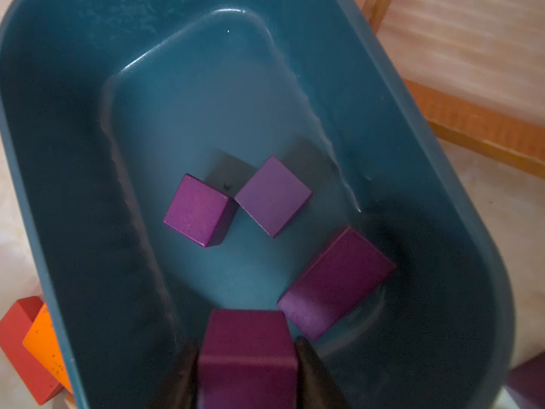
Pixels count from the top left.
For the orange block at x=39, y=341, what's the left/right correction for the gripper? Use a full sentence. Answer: Laterally, the orange block at x=39, y=341 lies away from the gripper tips by 12.1 cm to the left.
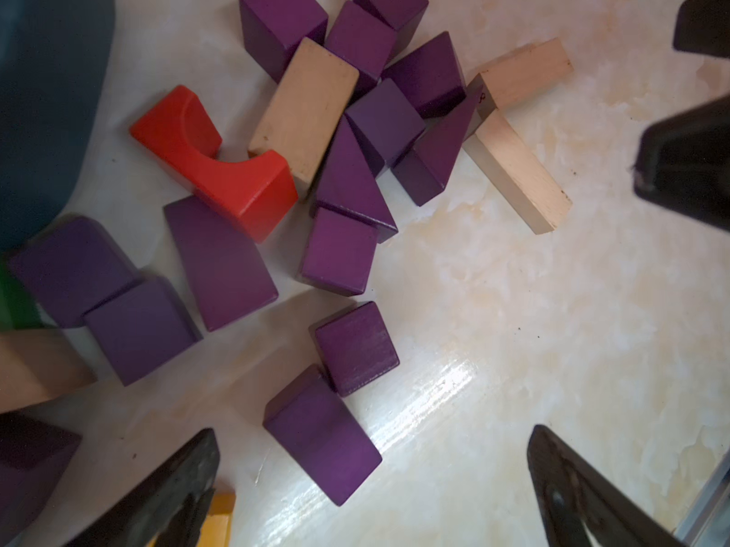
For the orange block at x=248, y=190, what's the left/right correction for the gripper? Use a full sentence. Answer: Laterally, the orange block at x=248, y=190 lies away from the gripper tips by 4.5 cm to the left.
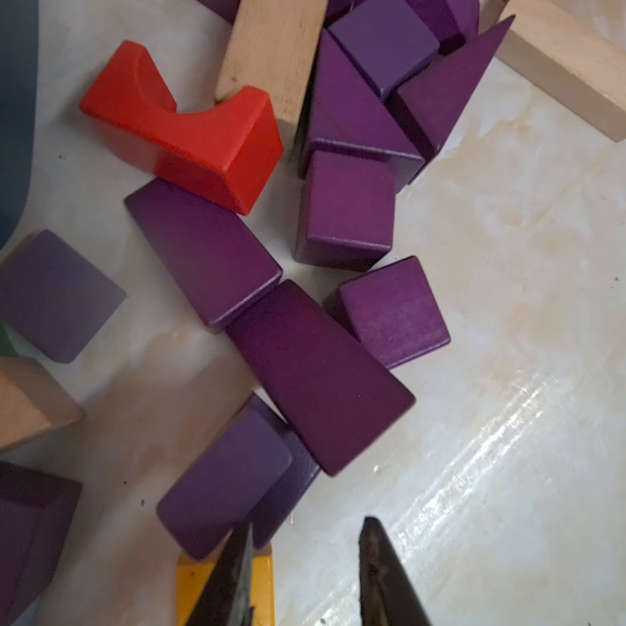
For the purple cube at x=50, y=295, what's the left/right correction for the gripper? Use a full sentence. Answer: Laterally, the purple cube at x=50, y=295 lies away from the gripper tips by 8.0 cm to the left.
